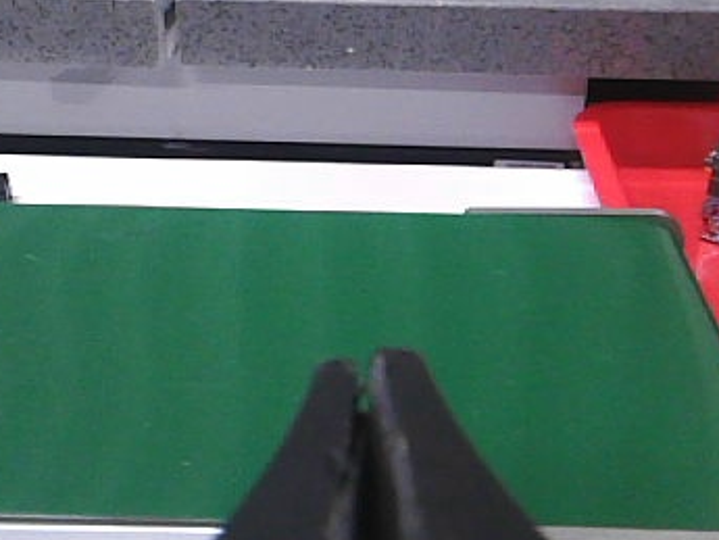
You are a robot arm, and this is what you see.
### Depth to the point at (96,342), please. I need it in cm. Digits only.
31.2

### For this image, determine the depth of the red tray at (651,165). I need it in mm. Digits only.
547

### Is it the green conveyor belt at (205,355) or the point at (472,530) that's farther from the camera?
green conveyor belt at (205,355)

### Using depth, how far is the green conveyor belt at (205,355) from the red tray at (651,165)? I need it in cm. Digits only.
32.3

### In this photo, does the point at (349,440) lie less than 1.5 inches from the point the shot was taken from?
No

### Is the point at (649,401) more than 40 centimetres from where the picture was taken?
No

